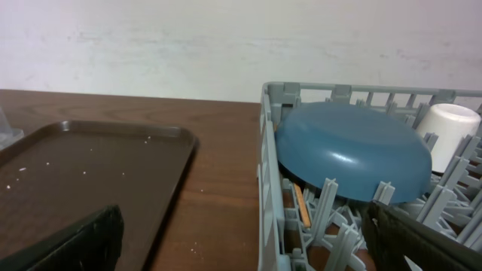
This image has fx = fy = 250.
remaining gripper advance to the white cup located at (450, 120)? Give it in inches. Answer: around 9.3 in
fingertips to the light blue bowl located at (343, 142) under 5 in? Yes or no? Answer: no
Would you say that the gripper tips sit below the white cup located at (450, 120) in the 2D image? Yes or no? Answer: yes
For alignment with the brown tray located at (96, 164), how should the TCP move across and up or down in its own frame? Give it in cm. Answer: left by 22.8 cm, down by 13.2 cm
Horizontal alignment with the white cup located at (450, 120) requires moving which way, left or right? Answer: right
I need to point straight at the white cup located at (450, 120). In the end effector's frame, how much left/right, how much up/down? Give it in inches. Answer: right by 11.2 in, down by 1.9 in
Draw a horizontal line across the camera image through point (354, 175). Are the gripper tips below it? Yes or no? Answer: yes
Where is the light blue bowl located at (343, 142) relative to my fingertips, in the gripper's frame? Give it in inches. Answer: right by 4.5 in, down by 1.9 in, forward by 6.6 in
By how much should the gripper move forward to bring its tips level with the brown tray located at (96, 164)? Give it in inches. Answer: around 10.1 in
